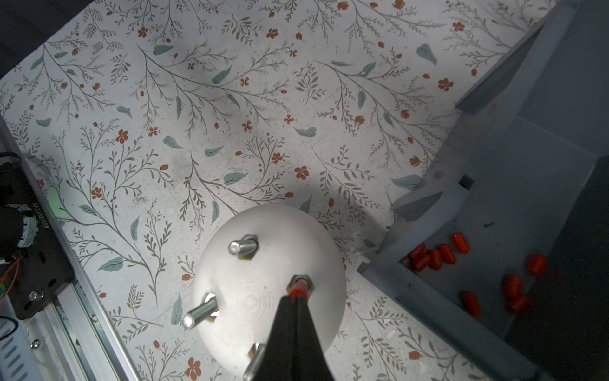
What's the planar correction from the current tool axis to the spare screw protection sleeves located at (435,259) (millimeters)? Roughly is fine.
right by 137 mm, down by 66 mm
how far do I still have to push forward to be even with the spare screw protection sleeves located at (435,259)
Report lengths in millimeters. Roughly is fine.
97 mm
